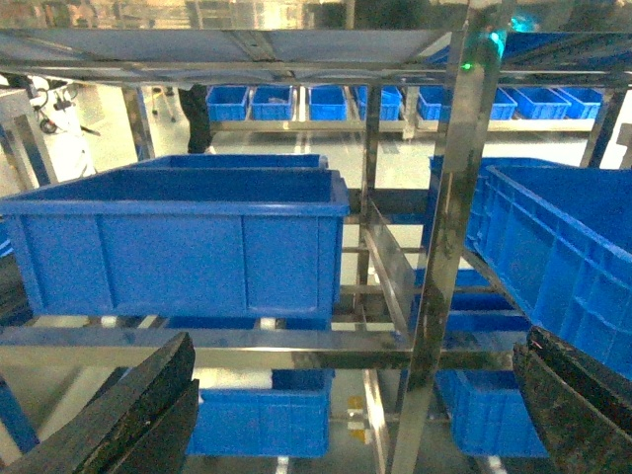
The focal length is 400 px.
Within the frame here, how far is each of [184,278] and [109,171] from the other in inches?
15.99

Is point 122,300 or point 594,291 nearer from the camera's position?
point 594,291

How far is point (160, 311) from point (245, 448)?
41.6 centimetres

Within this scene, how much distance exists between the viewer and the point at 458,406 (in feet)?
2.728

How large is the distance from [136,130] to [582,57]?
1015mm

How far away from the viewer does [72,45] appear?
1.516ft

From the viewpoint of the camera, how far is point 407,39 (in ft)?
1.321

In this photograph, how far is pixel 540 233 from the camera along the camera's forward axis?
53.3 centimetres

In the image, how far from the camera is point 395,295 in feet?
2.276

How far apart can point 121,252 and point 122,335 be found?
11.4 centimetres

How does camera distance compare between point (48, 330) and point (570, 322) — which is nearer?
point (570, 322)

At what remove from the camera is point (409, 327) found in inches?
20.94

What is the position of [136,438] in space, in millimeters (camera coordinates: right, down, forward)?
(-35, 36, 75)

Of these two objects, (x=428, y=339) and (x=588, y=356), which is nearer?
(x=588, y=356)

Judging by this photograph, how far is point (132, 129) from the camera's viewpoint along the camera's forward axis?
3.544ft

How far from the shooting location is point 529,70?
661mm

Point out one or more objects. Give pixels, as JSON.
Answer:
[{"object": "shelf post", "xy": [449, 218]}]

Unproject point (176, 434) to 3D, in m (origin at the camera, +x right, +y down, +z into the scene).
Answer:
(-0.033, 0.042, 0.089)
